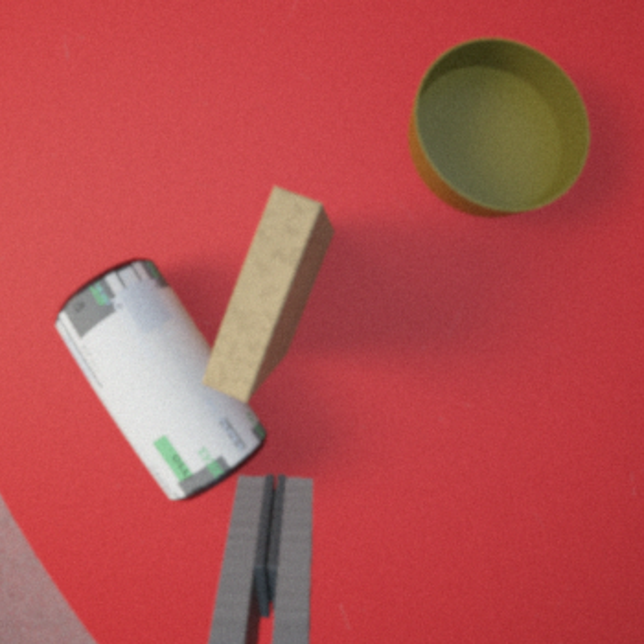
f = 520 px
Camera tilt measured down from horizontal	84°
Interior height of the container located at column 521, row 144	3.7 cm
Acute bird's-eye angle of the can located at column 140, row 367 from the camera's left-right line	56°
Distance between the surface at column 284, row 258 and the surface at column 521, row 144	18.0 cm
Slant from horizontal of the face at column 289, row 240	0°
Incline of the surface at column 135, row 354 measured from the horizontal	18°
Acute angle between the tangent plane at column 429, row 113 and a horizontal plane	0°
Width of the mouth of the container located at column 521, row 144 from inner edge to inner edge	9.2 cm
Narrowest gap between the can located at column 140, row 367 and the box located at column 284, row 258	1.8 cm
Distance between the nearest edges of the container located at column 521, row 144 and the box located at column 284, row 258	5.7 cm
